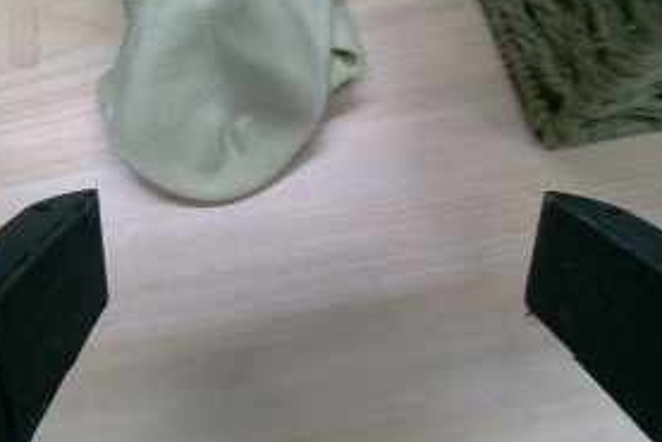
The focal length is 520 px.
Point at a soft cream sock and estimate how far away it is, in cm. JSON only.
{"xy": [242, 48], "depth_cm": 13.7}
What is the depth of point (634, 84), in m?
0.12
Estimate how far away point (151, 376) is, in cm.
13.4
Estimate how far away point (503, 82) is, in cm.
15.6
